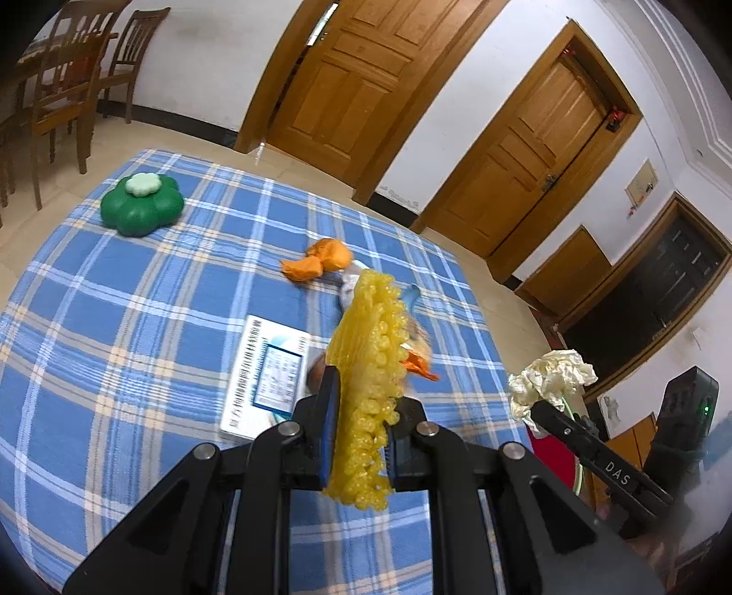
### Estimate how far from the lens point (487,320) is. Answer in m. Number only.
1.66

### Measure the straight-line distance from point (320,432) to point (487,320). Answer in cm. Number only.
178

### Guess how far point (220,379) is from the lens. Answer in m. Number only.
0.17

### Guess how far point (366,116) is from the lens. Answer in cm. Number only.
158

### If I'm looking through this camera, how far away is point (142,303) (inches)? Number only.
7

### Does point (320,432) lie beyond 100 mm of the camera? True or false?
False

